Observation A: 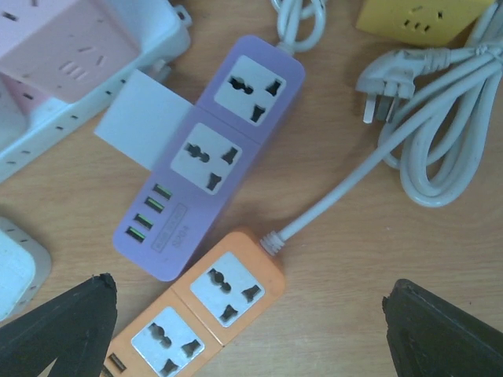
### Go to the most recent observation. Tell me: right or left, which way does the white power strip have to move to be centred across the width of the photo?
Right.

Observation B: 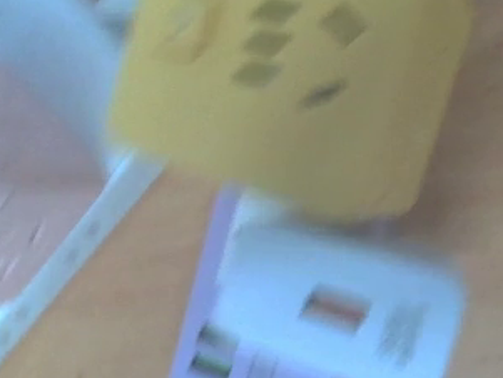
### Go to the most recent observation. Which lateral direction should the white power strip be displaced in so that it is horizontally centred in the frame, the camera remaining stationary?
Right.

